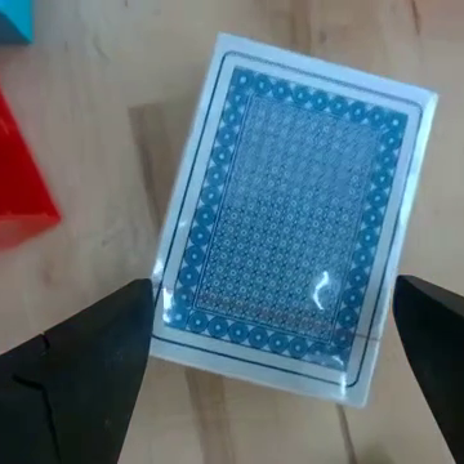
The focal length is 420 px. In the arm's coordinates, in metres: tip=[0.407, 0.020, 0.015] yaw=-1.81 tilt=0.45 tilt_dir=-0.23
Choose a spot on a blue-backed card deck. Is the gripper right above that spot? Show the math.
Blue-backed card deck: pixel (285, 227)
Spot straight below the gripper: (282, 299)
Gap right in the picture ≈ 0.000 m
Gap up in the picture ≈ 0.020 m
Picture right, in the arm's axes = (cos(yaw), sin(yaw)) = (cos(-1.81), sin(-1.81)) = (-0.237, -0.972)
Picture up, in the arm's axes = (-sin(yaw), cos(yaw)) = (0.972, -0.237)
Move = gap right · picture right + gap up · picture up = 0.000 · (-0.237, -0.972) + 0.020 · (0.972, -0.237) = (0.019, -0.005) m
Goal = tip + move = (0.407, 0.020) + (0.019, -0.005) = (0.426, 0.015) m
Distance to move = √(0.019² + (-0.005)²) = 0.01965 m
Lined up (within 0.02 m)? 0.01965 < 0.02, so yes
